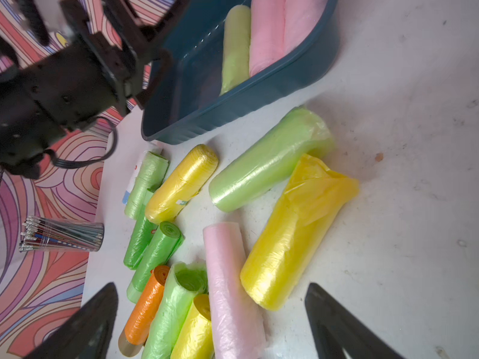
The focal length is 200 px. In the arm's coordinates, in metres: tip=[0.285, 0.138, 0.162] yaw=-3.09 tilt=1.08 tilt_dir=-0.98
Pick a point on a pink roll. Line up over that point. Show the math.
Pink roll: at (235, 313)
Going straight down, the gripper lands at: (320, 282)
Error right in the picture ≈ -0.081 m
Error up in the picture ≈ -0.029 m
Picture right, in the arm's axes = (cos(yaw), sin(yaw)) = (cos(-3.09), sin(-3.09)) = (-0.999, -0.052)
Picture up, in the arm's axes = (-sin(yaw), cos(yaw)) = (0.052, -0.999)
Move = error right × picture right + error up × picture up = -0.081 × (-0.999, -0.052) + (-0.029) × (0.052, -0.999) = (0.079, 0.033) m
New position = tip + move = (0.285, 0.138) + (0.079, 0.033) = (0.364, 0.171) m
Distance to move = √(0.079² + 0.033²) = 0.086 m
Lined up before the move (within 0.02 m)? 0.086 ≥ 0.02, so no
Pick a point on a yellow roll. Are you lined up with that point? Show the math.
Yellow roll: at (317, 191)
Going straight down, the gripper lands at: (320, 282)
Error right in the picture ≈ 0.025 m
Error up in the picture ≈ 0.071 m
Picture right, in the arm's axes = (cos(yaw), sin(yaw)) = (cos(-3.09), sin(-3.09)) = (-0.999, -0.052)
Picture up, in the arm's axes = (-sin(yaw), cos(yaw)) = (0.052, -0.999)
Move = error right × picture right + error up × picture up = 0.025 × (-0.999, -0.052) + 0.071 × (0.052, -0.999) = (-0.021, -0.072) m
New position = tip + move = (0.285, 0.138) + (-0.021, -0.072) = (0.264, 0.066) m
Distance to move = √((-0.021)² + (-0.072)²) = 0.075 m
Lined up (within 0.02 m)? 0.075 ≥ 0.02, so no
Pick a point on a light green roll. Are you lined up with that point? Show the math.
Light green roll: at (237, 21)
Going straight down, the gripper lands at: (320, 282)
Error right in the picture ≈ -0.035 m
Error up in the picture ≈ 0.333 m
Picture right, in the arm's axes = (cos(yaw), sin(yaw)) = (cos(-3.09), sin(-3.09)) = (-0.999, -0.052)
Picture up, in the arm's axes = (-sin(yaw), cos(yaw)) = (0.052, -0.999)
Move = error right × picture right + error up × picture up = -0.035 × (-0.999, -0.052) + 0.333 × (0.052, -0.999) = (0.052, -0.331) m
New position = tip + move = (0.285, 0.138) + (0.052, -0.331) = (0.337, -0.193) m
Distance to move = √(0.052² + (-0.331)²) = 0.335 m
Lined up (within 0.02 m)? 0.335 ≥ 0.02, so no
